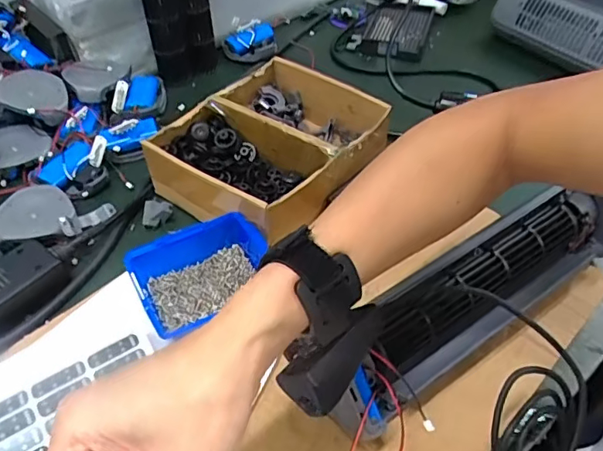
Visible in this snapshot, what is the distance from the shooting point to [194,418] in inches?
8.81

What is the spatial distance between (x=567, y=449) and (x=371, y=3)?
75.2 cm

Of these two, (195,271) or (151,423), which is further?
(195,271)

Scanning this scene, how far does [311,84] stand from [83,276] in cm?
32.1

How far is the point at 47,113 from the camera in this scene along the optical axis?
0.590 metres

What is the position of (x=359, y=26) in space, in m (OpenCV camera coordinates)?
(0.091, -0.314, 0.832)

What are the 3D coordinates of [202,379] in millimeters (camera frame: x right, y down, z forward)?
(-43, 67, 229)

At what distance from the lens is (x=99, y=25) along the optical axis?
66.4 cm

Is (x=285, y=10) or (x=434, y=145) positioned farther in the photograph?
(x=285, y=10)

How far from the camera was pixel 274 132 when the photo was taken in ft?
1.784

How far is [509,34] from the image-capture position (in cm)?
81.0

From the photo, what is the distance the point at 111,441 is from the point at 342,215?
0.503 feet

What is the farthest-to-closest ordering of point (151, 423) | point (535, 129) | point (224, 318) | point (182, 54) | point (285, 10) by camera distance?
point (285, 10) > point (182, 54) > point (535, 129) > point (224, 318) > point (151, 423)

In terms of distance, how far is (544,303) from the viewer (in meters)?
0.453

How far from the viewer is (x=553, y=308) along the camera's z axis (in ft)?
1.496

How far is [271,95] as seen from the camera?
618mm

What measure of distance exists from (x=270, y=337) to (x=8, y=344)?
0.311m

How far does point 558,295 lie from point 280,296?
1.035 ft

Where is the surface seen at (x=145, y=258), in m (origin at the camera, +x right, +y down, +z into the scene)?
(-0.134, 0.028, 0.455)

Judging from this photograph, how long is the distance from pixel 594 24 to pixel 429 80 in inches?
8.88

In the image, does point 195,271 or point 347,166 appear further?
point 347,166

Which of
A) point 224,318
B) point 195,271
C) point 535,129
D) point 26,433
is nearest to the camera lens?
point 224,318

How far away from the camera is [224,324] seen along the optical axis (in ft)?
0.809
